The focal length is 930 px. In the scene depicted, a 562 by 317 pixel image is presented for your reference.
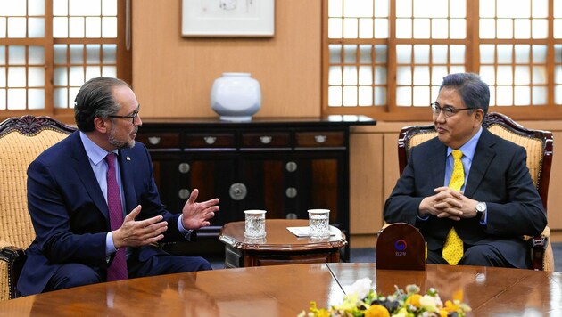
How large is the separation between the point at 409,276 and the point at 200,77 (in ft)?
14.5

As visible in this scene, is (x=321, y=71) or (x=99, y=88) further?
(x=321, y=71)

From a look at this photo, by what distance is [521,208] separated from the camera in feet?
13.5

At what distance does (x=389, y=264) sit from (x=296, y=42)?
4325mm

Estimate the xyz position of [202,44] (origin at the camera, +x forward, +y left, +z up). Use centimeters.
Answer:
(711, 60, 87)

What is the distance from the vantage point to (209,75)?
23.4ft

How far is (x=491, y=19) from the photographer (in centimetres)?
772

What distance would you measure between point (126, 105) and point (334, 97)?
3.99 metres

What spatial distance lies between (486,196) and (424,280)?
1.44 metres

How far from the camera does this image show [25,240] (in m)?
4.18

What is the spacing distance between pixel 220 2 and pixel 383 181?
1.88 meters

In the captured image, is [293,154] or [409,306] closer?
[409,306]

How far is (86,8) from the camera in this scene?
24.0 feet

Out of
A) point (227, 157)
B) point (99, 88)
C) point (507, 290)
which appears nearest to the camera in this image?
point (507, 290)

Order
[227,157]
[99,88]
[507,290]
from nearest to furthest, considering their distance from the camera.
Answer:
[507,290]
[99,88]
[227,157]

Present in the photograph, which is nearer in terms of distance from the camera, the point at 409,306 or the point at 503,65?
the point at 409,306

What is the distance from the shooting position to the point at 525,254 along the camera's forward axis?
13.5ft

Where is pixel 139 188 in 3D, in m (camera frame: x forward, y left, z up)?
(3.89, 0.59, -0.12)

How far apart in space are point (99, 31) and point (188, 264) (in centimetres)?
403

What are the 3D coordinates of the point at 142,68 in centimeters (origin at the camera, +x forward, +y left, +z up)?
(708, 105, 69)

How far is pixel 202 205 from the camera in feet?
12.1

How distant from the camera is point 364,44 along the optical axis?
7609 mm

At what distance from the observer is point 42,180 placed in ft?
11.8
